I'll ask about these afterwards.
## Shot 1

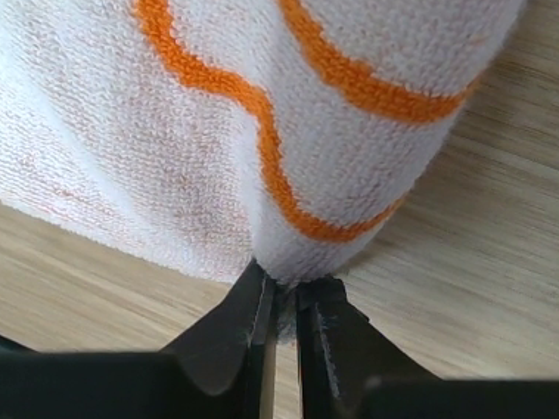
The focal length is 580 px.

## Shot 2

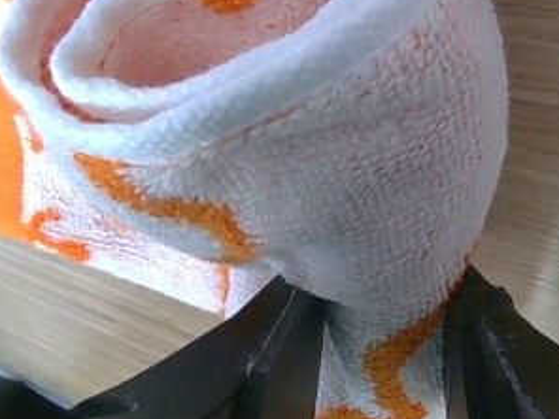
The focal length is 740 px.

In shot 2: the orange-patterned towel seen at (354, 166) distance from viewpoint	3.8 in
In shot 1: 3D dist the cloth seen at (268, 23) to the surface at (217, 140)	1.4 in
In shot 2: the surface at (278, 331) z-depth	4.0 in
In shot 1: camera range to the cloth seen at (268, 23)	4.0 in
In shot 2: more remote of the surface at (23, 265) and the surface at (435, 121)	the surface at (23, 265)
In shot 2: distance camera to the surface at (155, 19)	4.1 in
